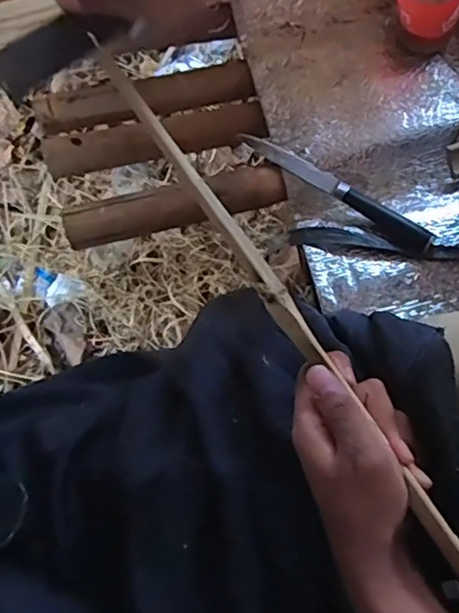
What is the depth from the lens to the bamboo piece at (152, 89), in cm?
65.0
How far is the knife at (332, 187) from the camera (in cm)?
59.8
